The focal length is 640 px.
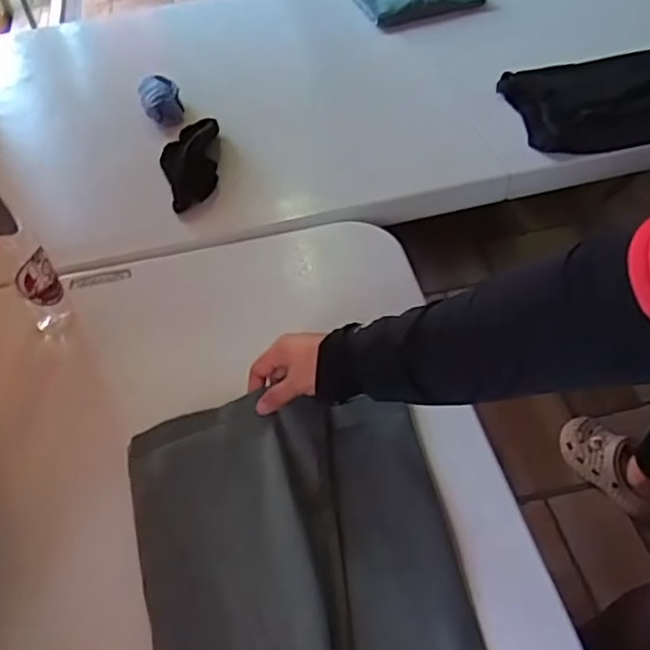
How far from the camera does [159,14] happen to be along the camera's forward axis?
126.4cm

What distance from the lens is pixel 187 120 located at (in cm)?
101.3

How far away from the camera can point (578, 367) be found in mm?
444

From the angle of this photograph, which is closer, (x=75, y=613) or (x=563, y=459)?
(x=75, y=613)

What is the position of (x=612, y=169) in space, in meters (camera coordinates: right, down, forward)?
(0.402, -0.219, 0.918)

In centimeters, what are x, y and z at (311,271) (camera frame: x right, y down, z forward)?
(-1.7, -6.7, 80.7)

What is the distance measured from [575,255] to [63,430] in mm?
539

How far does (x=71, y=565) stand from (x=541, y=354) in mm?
460

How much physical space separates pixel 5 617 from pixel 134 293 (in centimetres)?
37.8

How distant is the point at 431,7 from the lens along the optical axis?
1.16 m

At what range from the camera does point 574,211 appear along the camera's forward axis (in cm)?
162.9

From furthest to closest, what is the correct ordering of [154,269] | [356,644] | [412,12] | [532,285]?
[412,12], [154,269], [356,644], [532,285]

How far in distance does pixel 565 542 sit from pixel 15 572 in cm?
103.3

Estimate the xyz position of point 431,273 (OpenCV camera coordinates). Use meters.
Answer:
(0.269, -0.132, 1.646)

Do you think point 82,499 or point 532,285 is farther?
point 82,499

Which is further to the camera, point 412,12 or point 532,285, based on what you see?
point 412,12

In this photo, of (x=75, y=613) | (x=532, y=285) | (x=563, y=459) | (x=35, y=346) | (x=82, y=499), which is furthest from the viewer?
(x=563, y=459)

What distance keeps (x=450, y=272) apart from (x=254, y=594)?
4.084 feet

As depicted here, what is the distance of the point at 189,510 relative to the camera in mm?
568

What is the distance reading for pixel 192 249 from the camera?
2.703 ft

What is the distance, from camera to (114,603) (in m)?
0.57

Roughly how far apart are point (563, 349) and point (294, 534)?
0.27 m

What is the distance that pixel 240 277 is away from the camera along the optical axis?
80.4 cm
